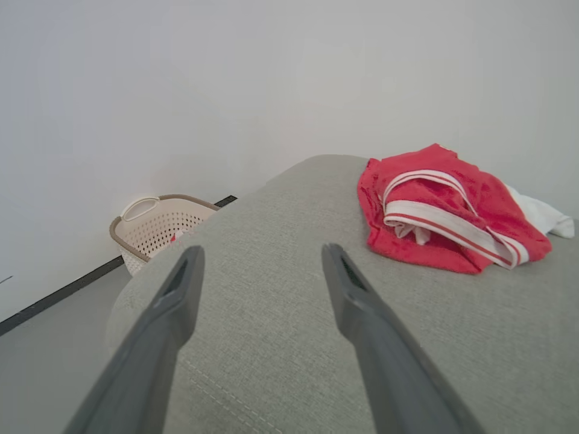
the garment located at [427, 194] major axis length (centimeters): 27
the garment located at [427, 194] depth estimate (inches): 12
